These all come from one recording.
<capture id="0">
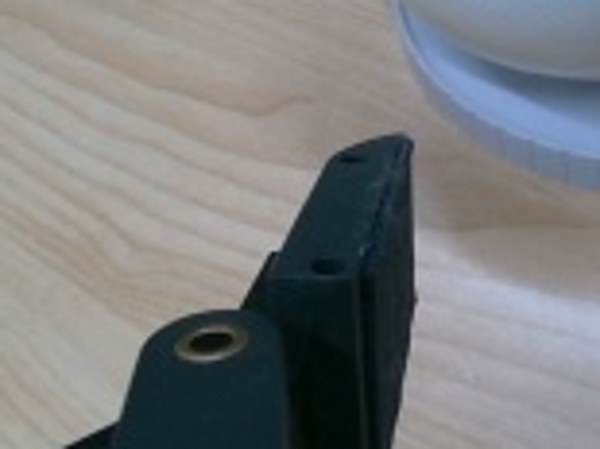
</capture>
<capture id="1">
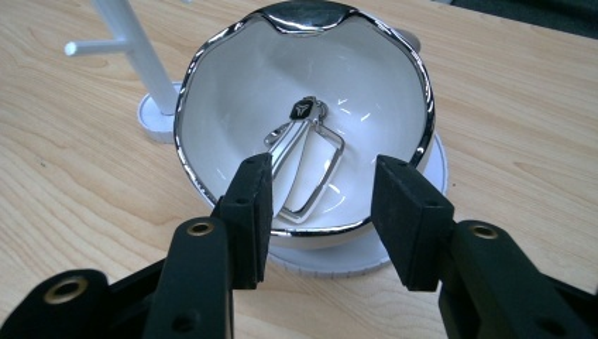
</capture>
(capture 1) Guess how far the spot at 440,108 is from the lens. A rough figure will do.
262 mm

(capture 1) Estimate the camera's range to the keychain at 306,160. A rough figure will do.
198 mm

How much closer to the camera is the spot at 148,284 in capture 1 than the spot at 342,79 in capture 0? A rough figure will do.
204 mm

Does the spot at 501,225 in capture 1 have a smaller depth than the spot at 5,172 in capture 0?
yes

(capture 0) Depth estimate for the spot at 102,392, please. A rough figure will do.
238 mm

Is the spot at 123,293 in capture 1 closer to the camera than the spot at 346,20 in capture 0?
yes

